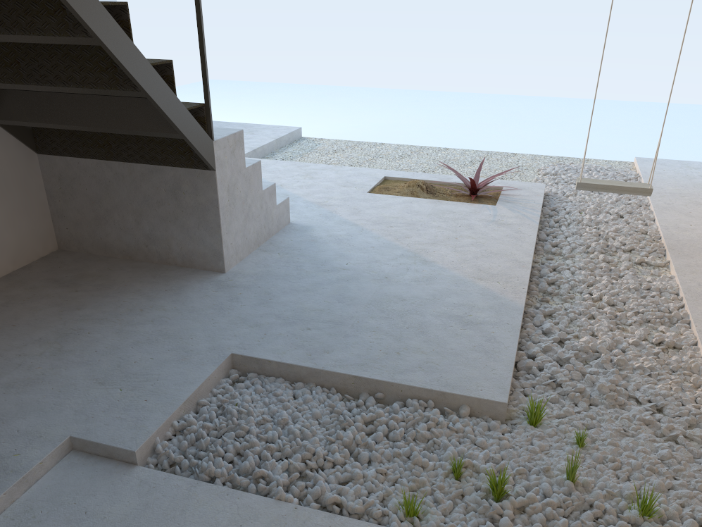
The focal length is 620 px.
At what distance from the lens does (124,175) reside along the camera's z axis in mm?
3497

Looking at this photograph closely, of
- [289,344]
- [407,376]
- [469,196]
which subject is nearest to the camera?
[407,376]

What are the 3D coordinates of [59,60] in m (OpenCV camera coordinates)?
(-1.24, -0.86, 2.75)

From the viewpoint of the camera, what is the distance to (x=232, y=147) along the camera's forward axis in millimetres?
3454

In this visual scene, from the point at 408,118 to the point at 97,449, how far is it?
1125 cm

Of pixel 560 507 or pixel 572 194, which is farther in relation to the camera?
pixel 572 194

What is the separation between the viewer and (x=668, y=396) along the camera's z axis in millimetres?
2551

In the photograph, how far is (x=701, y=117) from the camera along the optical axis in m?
13.0

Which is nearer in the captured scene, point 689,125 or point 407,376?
point 407,376

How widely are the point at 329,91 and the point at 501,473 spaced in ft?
48.5

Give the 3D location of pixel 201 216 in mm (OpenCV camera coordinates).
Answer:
(-820, -253, 3440)

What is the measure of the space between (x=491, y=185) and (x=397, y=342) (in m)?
2.82

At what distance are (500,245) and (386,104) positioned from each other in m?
10.8

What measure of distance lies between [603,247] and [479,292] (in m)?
1.37

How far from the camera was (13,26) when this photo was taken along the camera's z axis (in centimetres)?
248

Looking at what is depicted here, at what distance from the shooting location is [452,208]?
4684 millimetres

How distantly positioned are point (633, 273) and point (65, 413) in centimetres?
320

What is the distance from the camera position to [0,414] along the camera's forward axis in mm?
2286

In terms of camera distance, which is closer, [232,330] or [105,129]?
[232,330]

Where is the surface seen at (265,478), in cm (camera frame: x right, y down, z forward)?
(-29, 73, 208)

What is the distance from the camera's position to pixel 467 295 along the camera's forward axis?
3279 mm

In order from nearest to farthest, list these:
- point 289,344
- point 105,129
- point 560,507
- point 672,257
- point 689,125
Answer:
point 560,507, point 289,344, point 105,129, point 672,257, point 689,125

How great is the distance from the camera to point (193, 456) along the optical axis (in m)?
2.22
